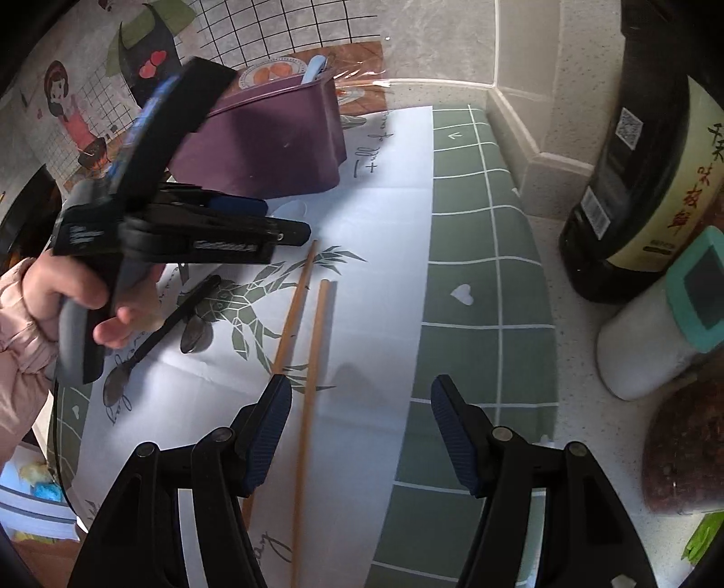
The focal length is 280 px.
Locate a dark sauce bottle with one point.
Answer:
(643, 181)

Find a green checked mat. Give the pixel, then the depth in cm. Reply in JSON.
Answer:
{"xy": [475, 281], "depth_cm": 16.9}

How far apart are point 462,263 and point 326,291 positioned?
9.5cm

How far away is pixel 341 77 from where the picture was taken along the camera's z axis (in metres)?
0.285

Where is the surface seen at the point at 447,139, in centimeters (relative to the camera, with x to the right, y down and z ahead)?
(9.3, -18.0, 24.9)

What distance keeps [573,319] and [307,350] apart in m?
0.183

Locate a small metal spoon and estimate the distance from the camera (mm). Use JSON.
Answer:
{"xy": [197, 333], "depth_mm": 190}

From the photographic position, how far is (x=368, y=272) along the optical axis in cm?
19.3

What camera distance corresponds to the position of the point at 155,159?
0.263ft

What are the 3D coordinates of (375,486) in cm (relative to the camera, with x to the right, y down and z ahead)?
(0.8, 9.3, 12.3)

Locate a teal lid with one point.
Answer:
(685,316)

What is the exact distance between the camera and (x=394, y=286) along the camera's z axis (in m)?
0.184

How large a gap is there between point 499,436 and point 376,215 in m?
0.190

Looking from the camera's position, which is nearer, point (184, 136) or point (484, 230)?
point (184, 136)

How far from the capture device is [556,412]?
111 millimetres

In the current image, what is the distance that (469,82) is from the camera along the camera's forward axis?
0.257 meters

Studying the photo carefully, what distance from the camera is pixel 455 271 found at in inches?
7.02

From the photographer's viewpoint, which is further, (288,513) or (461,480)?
(288,513)

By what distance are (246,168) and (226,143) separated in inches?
1.34

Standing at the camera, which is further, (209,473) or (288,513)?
(288,513)

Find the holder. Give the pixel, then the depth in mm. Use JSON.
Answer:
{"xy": [272, 149], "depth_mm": 204}

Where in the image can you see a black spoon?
(159, 335)

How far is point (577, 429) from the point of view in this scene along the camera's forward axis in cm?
11.9
